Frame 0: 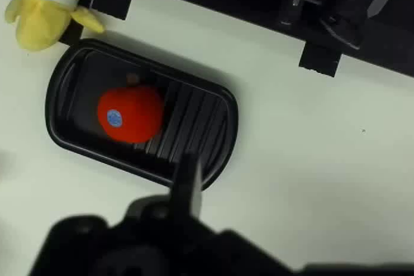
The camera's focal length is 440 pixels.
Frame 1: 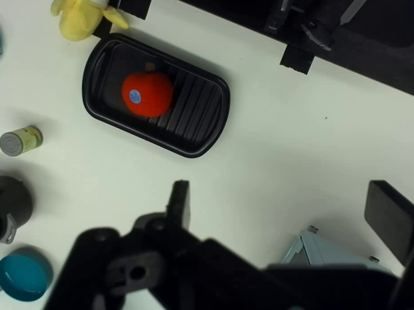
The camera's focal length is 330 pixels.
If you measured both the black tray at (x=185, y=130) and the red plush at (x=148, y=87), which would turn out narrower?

The red plush.

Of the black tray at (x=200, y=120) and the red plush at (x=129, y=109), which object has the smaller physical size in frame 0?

The red plush.

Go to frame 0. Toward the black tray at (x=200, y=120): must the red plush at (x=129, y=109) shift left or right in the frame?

Right.

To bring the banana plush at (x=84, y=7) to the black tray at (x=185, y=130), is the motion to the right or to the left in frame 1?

Right.

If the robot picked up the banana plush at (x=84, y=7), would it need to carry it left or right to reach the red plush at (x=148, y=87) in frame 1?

Right.

